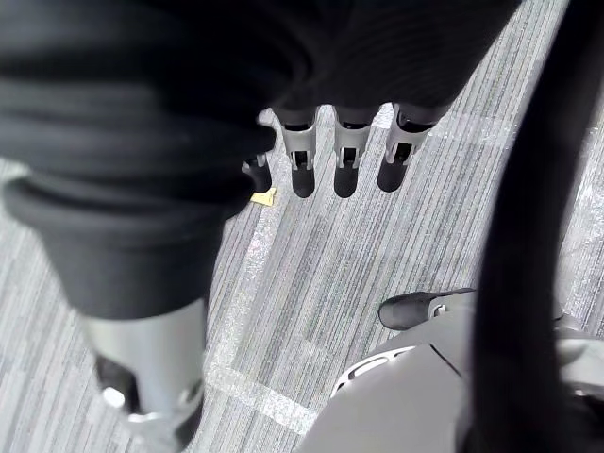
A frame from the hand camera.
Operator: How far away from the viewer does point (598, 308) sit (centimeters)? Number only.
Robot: 47.4
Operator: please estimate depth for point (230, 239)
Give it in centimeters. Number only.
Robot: 67.9
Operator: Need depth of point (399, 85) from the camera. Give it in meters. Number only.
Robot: 0.081
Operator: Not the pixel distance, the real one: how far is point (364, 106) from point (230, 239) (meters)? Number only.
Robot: 0.615
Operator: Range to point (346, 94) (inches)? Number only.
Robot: 3.3
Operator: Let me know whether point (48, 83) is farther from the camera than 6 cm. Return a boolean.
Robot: false
